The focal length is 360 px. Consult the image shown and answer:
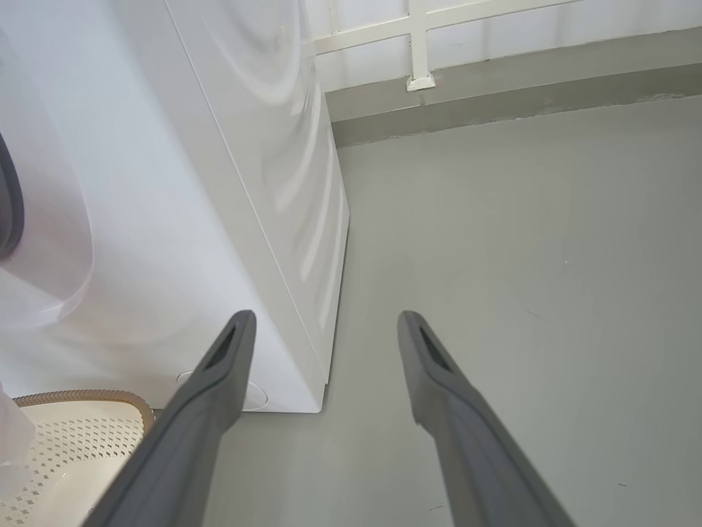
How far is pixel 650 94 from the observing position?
0.803 meters

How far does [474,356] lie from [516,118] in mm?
623

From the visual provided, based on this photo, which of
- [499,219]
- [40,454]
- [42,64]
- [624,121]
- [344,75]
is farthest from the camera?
[344,75]

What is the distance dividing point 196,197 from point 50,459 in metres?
0.467

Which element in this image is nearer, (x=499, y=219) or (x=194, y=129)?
(x=194, y=129)

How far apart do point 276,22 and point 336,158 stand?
10.31 inches

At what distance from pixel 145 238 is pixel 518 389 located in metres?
0.405

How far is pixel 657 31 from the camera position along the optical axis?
907 millimetres

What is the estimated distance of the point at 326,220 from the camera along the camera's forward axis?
501mm

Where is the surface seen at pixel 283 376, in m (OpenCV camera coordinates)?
(-0.069, 0.114, 0.358)

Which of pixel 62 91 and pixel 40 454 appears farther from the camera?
pixel 40 454

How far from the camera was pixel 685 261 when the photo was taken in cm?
49.4

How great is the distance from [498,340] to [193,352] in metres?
0.358

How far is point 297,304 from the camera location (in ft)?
1.169

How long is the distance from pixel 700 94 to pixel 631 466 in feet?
2.651

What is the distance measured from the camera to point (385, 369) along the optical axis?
46.4 centimetres

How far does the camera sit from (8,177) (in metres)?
0.225

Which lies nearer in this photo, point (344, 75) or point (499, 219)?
point (499, 219)

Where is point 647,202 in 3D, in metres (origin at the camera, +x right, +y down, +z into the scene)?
(0.450, -0.093, 0.582)

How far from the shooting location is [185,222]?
0.222m

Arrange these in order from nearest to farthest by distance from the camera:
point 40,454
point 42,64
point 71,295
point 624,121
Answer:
point 42,64 → point 71,295 → point 40,454 → point 624,121

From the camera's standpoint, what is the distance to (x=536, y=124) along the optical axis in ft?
2.644

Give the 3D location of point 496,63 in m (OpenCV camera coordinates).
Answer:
(0.370, -0.516, 0.952)
